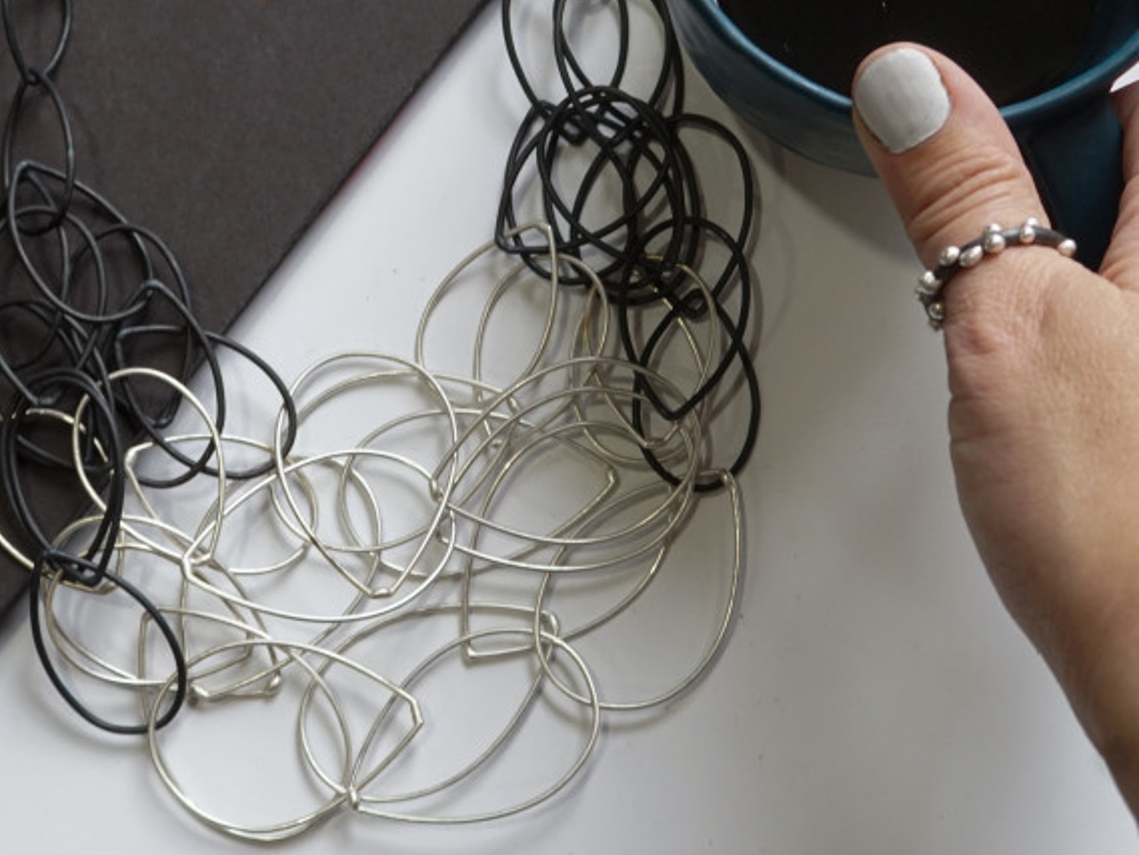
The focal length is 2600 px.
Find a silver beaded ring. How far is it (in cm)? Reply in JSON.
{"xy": [981, 253], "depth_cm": 40.0}
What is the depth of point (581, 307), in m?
0.479
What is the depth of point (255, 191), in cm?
48.4
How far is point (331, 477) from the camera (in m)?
0.475
